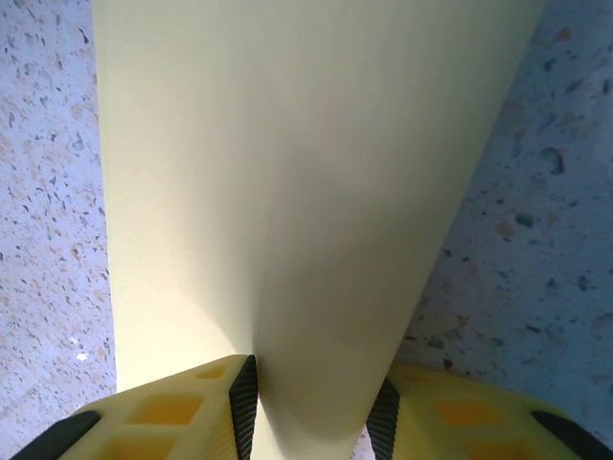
### camera image wise should i go up or down to be aiming at the paper at <292, 144>
up

### What's the depth to the paper at <292, 144> (centimetres)?
7.4

